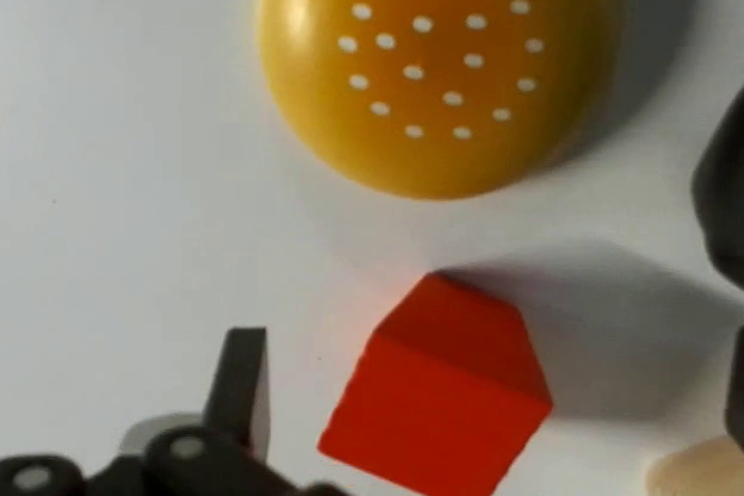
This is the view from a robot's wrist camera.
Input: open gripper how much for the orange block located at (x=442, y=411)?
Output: 3.8 centimeters.
